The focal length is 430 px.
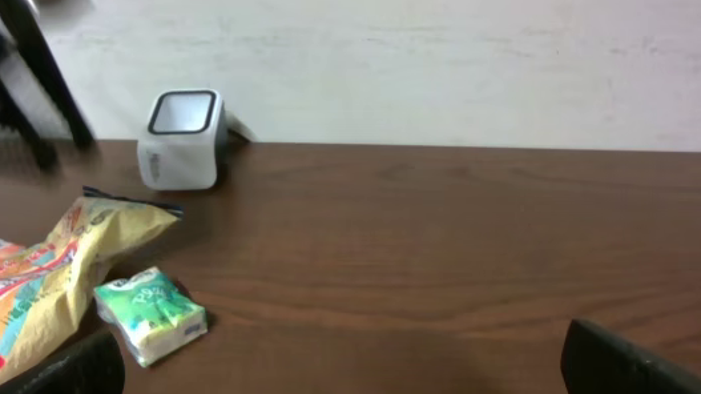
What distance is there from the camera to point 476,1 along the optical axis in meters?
0.524

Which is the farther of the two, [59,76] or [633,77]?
[633,77]

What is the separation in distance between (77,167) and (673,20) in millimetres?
763

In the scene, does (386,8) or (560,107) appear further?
(560,107)

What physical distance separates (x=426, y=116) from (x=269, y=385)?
42.5 centimetres

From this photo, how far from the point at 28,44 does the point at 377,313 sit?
0.280 meters

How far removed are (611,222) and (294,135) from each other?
0.403 m

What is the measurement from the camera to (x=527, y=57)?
1.812 ft

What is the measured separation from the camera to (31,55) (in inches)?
9.00

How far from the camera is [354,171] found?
545 millimetres

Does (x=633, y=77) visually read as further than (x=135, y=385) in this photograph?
Yes

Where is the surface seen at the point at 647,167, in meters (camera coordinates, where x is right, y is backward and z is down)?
(0.368, -0.547, -0.037)

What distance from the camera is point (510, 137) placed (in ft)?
1.979

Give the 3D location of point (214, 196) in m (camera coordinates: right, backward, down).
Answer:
(-0.156, -0.489, -0.001)

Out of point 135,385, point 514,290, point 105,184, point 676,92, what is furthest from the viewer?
point 676,92

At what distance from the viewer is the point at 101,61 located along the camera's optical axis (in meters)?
0.585

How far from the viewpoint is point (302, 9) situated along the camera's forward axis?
0.539 meters

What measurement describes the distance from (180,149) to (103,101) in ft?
0.774

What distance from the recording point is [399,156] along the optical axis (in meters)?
0.580

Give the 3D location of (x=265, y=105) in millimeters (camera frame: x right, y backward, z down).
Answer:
(-119, -601, -127)

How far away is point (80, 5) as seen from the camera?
551 millimetres

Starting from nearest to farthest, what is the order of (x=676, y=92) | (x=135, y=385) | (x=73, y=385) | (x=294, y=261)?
(x=73, y=385), (x=135, y=385), (x=294, y=261), (x=676, y=92)

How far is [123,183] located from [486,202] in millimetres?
430
